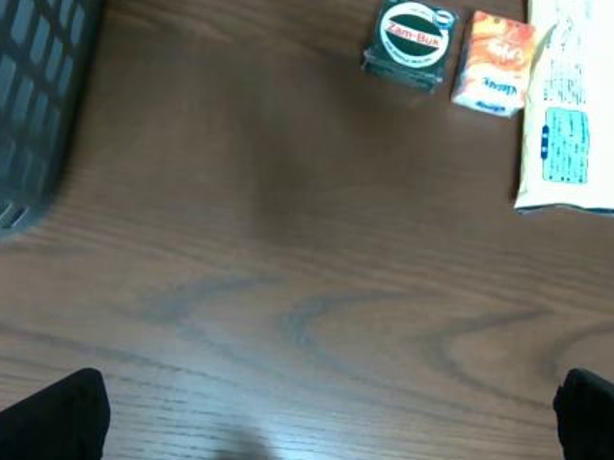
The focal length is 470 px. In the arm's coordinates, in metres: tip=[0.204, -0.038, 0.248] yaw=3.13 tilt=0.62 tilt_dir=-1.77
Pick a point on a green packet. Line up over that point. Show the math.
Green packet: at (405, 55)
Spot straight below the gripper: (280, 330)
Error right in the image ≈ 0.091 m
Error up in the image ≈ 0.211 m
Image right, in the arm's axes = (cos(yaw), sin(yaw)) = (cos(3.13), sin(3.13)) = (-1.000, 0.012)
Image up, in the arm's axes = (-sin(yaw), cos(yaw)) = (-0.012, -1.000)
Move = error right * image right + error up * image up = 0.091 * (-1.000, 0.012) + 0.211 * (-0.012, -1.000) = (-0.094, -0.210) m
Target = tip + move = (0.204, -0.038) + (-0.094, -0.210) = (0.110, -0.248) m
Distance to move = sqrt((-0.094)^2 + (-0.210)^2) = 0.230 m
Lined up already (within 0.02 m)? 0.230 >= 0.02, so no
